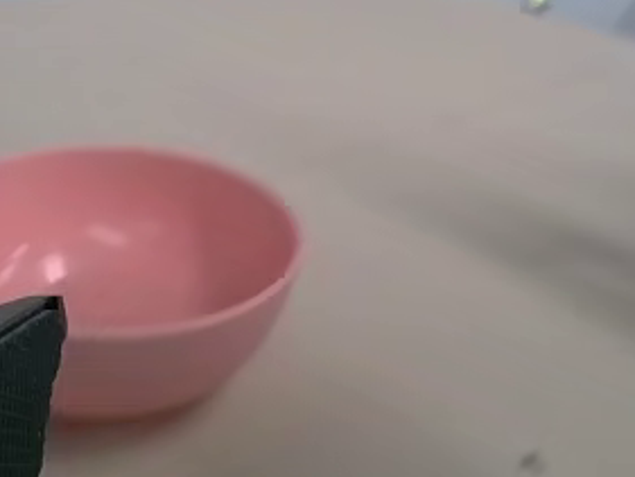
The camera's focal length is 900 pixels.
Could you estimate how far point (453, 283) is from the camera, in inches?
Point (453, 283) sits about 15 inches away.

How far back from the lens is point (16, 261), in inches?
13 inches, roughly.

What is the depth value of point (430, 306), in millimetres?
I'd say 366 millimetres.

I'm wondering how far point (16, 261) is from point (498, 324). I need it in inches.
approx 8 inches

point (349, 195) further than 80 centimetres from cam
No.

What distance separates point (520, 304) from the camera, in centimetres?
Around 38 centimetres.

